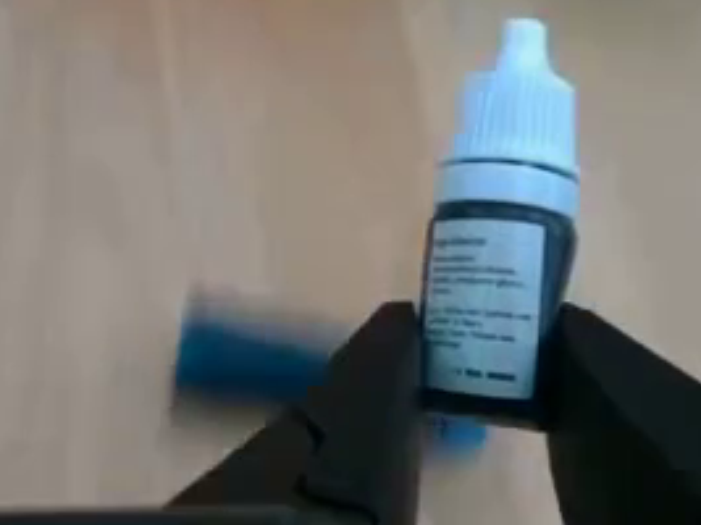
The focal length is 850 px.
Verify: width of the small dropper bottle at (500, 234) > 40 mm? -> No.
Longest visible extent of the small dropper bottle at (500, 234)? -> 4.8 cm.
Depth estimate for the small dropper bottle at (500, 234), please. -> 9.6 cm.
